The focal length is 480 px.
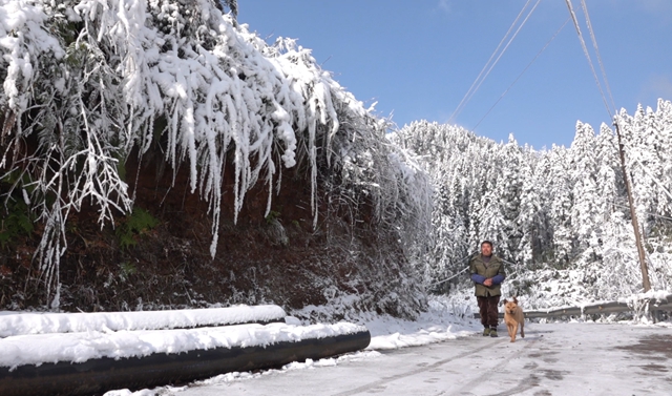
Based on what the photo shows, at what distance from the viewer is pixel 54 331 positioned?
317cm

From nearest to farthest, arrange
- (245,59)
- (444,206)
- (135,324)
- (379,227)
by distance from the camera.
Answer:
(135,324), (245,59), (379,227), (444,206)

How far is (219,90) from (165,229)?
195 cm

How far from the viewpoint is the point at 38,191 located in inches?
197

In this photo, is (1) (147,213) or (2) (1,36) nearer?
(2) (1,36)

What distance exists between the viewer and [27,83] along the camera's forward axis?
15.5 feet

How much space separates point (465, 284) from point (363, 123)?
6034cm

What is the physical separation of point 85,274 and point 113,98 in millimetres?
2023

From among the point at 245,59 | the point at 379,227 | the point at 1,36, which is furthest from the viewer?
the point at 379,227

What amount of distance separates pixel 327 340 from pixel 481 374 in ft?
5.06

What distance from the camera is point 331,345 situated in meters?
4.75

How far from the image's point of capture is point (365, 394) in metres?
2.96

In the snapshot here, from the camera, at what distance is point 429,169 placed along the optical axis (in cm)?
1415

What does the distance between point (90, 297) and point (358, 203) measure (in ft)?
16.5

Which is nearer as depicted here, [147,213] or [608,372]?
[608,372]

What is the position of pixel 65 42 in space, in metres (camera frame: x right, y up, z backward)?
(-2.99, 1.72, -5.28)

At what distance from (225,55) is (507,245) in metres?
61.6

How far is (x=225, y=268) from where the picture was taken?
6.74m

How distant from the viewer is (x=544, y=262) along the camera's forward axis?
69188mm

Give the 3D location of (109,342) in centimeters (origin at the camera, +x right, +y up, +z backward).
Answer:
(-145, -93, -305)

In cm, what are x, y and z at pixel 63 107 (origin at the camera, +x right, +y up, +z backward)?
(-292, 97, -511)

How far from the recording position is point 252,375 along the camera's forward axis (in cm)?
376

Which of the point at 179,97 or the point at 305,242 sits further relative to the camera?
the point at 305,242
